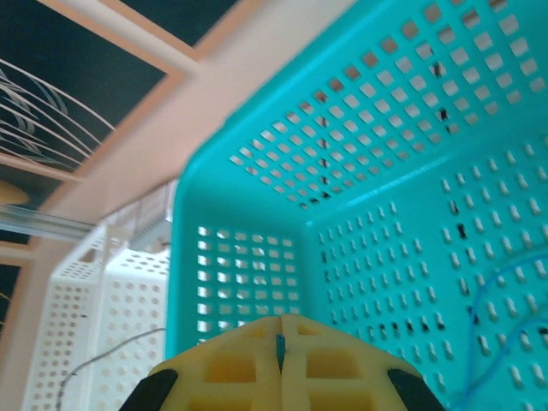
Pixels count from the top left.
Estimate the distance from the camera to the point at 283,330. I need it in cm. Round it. 8
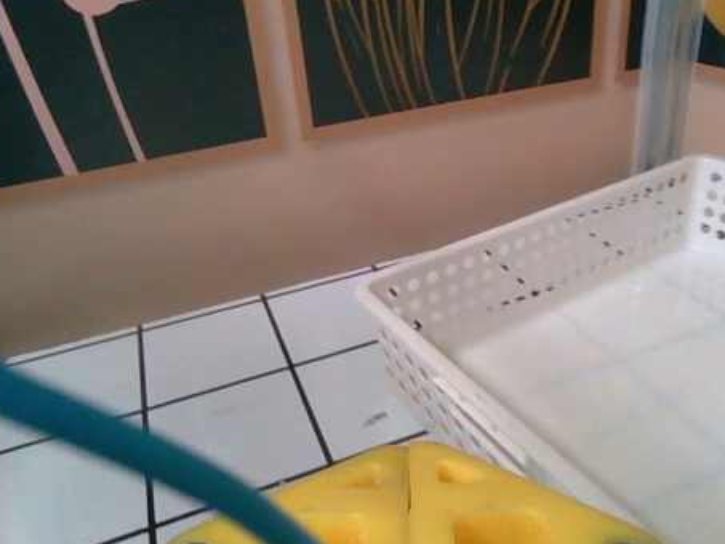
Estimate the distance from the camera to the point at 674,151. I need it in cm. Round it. 70
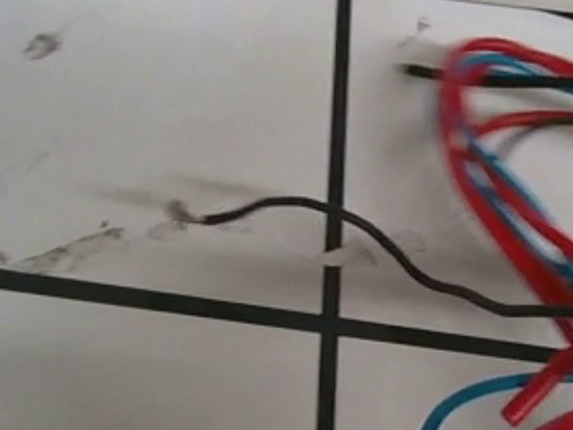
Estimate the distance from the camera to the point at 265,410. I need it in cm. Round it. 15
